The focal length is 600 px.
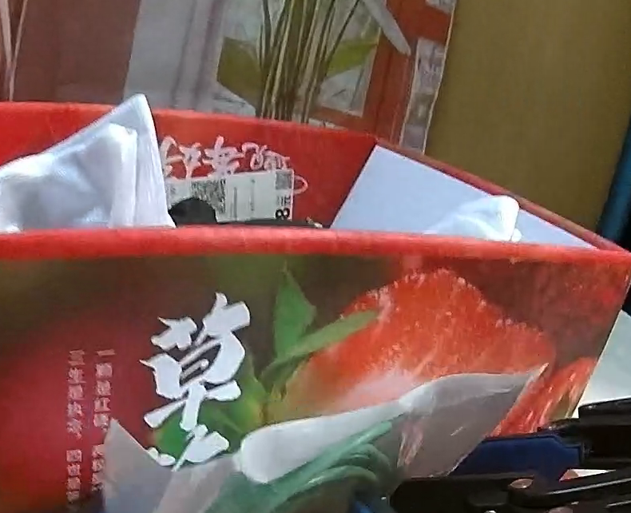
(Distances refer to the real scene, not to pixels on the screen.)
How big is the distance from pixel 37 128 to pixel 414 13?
1.667 ft

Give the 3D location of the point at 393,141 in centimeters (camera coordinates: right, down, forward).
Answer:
(9.6, -14.2, 71.9)

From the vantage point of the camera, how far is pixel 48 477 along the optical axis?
137 millimetres

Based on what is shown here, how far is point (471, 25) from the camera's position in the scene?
709 mm

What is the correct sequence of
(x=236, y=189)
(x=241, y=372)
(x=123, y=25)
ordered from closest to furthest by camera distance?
(x=241, y=372) < (x=236, y=189) < (x=123, y=25)

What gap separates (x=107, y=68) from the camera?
20.00 inches

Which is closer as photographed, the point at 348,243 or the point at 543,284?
the point at 348,243

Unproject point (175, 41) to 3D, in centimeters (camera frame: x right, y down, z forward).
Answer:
(-12.6, -20.9, 53.4)

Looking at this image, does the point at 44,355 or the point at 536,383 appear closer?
the point at 44,355

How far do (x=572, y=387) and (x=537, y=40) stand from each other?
0.576 metres

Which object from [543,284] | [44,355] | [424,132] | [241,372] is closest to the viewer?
[44,355]

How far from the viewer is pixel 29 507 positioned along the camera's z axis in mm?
137

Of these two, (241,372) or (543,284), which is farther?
(543,284)

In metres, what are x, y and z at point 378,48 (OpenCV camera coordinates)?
(0.076, -0.241, 0.658)

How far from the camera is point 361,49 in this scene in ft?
2.128

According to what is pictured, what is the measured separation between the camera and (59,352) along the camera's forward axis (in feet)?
0.416

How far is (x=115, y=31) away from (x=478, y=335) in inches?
17.33

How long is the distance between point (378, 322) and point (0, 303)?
0.352 ft

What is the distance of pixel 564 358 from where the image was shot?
0.883 ft

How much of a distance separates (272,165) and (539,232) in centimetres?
17.2

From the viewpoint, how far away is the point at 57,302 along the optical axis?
12.2 centimetres

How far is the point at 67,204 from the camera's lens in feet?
0.572
